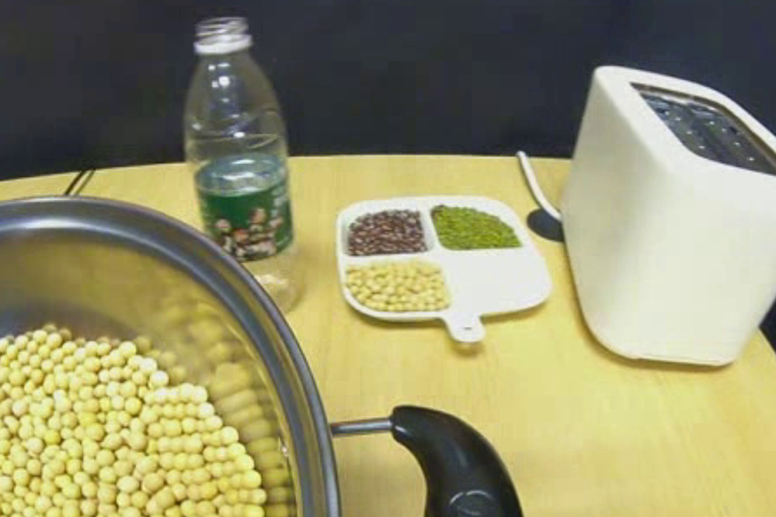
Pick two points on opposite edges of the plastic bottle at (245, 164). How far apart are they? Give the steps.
Actual size ~ 5.4 cm
Edges: (191, 170), (287, 160)
Size in the image = sqrt((287 - 191)**2 + (170 - 160)**2) = 97 px
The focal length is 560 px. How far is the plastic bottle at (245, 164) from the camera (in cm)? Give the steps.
Distance from the camera = focal length * actual size / size in the image = 560 * 5.4 / 97 = 31.2 cm
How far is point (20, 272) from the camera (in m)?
0.199
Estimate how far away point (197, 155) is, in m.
0.286
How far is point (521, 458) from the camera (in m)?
0.281
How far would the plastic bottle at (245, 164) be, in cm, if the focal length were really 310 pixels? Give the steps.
Distance from the camera = focal length * actual size / size in the image = 310 * 5.4 / 97 = 17.3 cm
